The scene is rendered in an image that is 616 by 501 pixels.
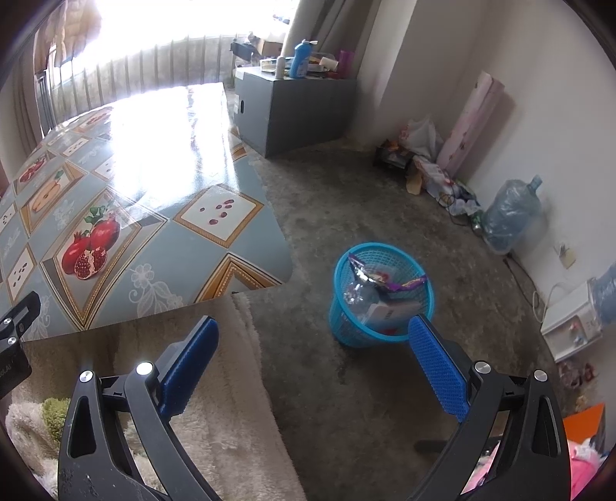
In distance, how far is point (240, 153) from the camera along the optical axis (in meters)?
0.243

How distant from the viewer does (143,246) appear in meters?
0.150

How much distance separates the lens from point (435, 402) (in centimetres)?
53.7

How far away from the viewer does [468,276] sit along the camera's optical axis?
874mm

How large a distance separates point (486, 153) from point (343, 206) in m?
1.061

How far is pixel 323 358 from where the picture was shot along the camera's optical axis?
1.889 feet

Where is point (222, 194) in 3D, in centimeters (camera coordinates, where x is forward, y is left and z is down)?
(19.8, 8.2, -5.5)

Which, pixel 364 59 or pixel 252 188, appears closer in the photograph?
pixel 252 188

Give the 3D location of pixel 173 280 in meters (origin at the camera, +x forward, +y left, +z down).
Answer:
(0.141, 0.096, 0.017)

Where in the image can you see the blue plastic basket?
(349, 332)

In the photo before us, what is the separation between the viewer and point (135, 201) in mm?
173

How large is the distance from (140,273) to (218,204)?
0.088 metres

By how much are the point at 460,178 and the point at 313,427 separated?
63.45 inches

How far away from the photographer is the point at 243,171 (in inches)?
8.77

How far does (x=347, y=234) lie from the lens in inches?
33.81

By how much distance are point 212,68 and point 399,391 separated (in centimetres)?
260.5

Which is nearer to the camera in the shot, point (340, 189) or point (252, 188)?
point (252, 188)

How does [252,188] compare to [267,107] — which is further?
[267,107]
